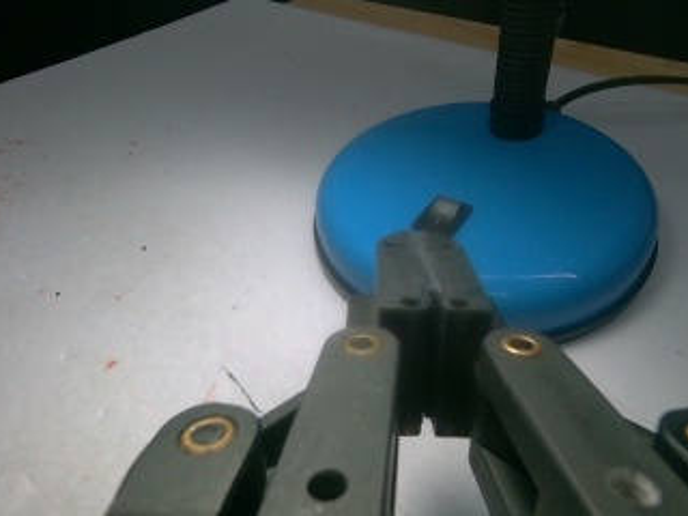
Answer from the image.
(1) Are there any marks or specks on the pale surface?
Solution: Yes, there are some small marks and specks on it.
(2) how far away is the spot at (46, 287) from the camera in this shot
Solution: 0.212 meters
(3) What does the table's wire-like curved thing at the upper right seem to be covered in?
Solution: Black plastic or rubber
(4) Can you tell how far the rocker switch @ (441, 216) is from the camera?
Solution: 0.171 meters
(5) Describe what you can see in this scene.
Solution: A dark grey gripper with its jaws closed reaches toward a round blue base with a small switch and a black ribbed neck. The base sits on a pale surface with a few reddish marks and dark specks, and a black cable runs off to the right.
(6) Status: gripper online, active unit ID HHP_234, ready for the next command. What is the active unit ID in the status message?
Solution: HHP_234
(7) What distance is the spot at (127, 29) from the camera at?
Solution: 0.533 meters
(8) Which object lies further away from the lens, the spot at (588, 117) or the spot at (555, 162)?
Solution: the spot at (588, 117)
